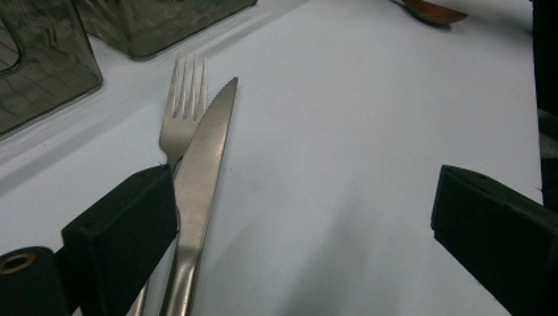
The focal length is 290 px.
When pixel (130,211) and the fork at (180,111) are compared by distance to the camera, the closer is pixel (130,211).
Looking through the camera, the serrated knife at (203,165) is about 15.5 centimeters away.
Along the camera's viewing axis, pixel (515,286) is 6.2 centimeters out.
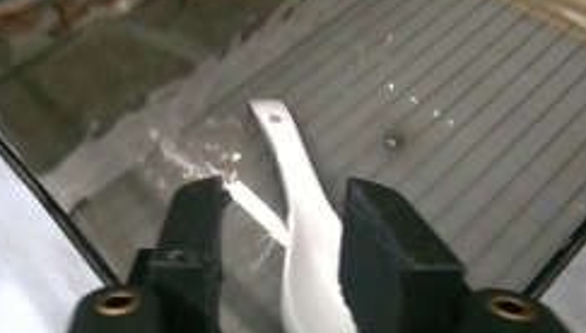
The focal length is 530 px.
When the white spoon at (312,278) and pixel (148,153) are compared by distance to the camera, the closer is the white spoon at (312,278).
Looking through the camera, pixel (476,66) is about 25.8 centimeters away.
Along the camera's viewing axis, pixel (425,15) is 28.0 centimeters out.
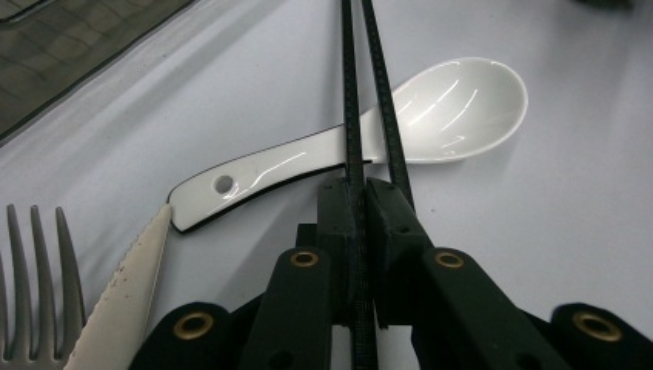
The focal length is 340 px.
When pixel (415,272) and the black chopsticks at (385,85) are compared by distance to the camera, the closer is pixel (415,272).
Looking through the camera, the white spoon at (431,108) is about 13.4 centimeters away.
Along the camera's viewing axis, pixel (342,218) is 8.1 centimeters out.
